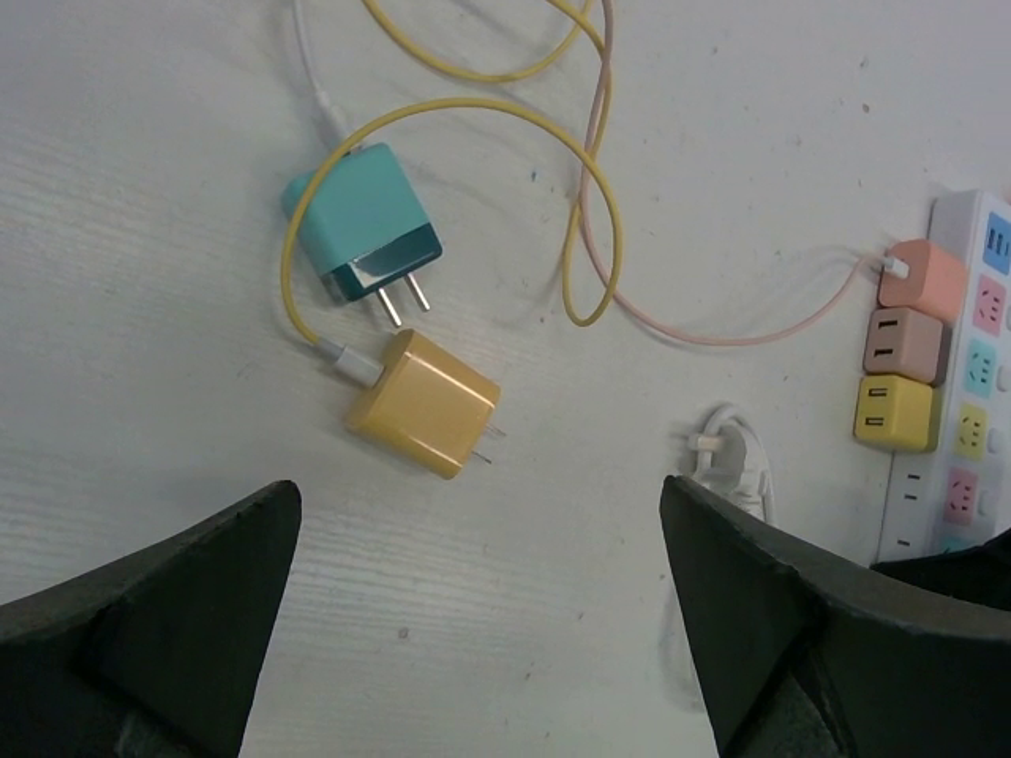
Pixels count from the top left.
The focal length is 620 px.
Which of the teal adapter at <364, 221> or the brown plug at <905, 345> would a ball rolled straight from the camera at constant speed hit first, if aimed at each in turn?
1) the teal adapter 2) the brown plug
1)
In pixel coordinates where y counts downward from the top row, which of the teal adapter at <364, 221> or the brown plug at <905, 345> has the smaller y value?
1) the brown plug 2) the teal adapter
2)
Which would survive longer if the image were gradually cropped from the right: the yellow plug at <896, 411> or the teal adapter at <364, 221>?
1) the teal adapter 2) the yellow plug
1)
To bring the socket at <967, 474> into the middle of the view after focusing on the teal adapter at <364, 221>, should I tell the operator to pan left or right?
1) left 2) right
2)
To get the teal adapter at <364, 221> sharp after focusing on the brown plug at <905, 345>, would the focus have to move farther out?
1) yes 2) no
2)
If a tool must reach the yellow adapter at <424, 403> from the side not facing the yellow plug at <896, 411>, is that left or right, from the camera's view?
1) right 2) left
2)
